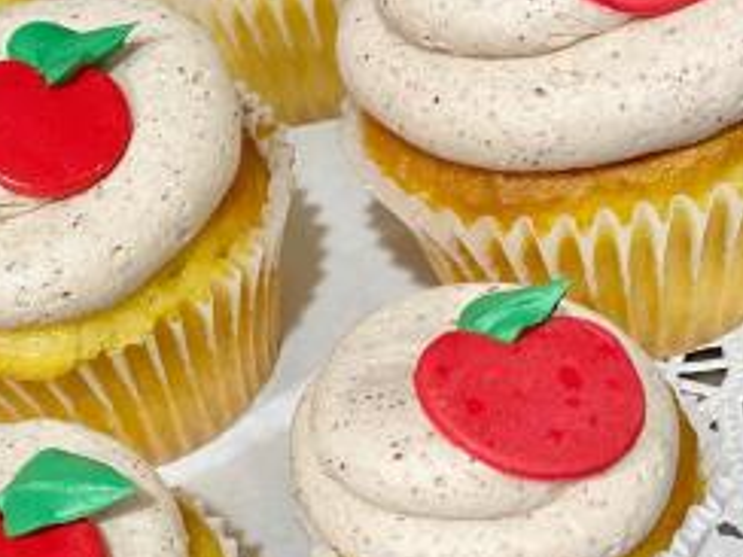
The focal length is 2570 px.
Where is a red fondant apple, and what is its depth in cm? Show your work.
Position in the image: (534, 397)
Endpoints: (415, 385), (644, 412)
Apparent span = √((644 - 415)² + (412 - 385)²) = 231 px
Physical span ≈ 3.5 cm
Depth = focal length · physical span / apparent span = 2570 · 3.5 / 231 = 38.9 cm
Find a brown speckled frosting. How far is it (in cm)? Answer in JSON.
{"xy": [16, 235], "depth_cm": 45.4}
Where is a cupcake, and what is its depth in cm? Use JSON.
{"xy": [68, 223], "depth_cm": 45.2}
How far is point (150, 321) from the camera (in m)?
0.465
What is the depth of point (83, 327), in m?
0.463
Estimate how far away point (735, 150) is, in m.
0.440
